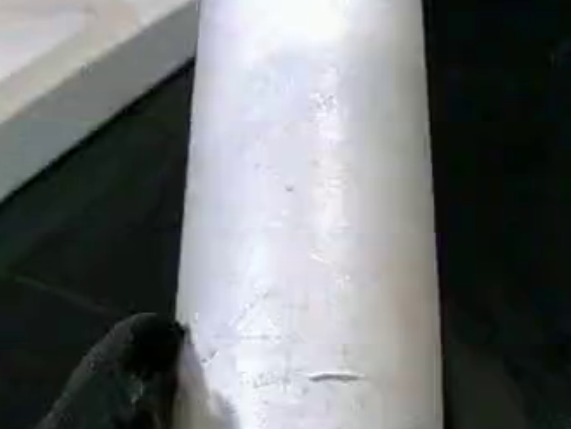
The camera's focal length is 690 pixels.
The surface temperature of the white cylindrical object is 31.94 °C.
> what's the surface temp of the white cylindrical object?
Its surface temperature is 31.94 °C.
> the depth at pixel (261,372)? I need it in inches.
3.3
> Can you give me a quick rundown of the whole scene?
A shiny white cylinder-like object runs up the middle of the frame against a dark background. A dark, rounded tip is next to it at the lower left, and part of a pale, straight-edged object shows in the top left corner.
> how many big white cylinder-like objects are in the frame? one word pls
One
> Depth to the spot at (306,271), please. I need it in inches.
3.5
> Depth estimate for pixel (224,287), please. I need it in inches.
3.6
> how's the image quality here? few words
Soft and grainy, with bright glare
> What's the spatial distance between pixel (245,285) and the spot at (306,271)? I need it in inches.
0.3
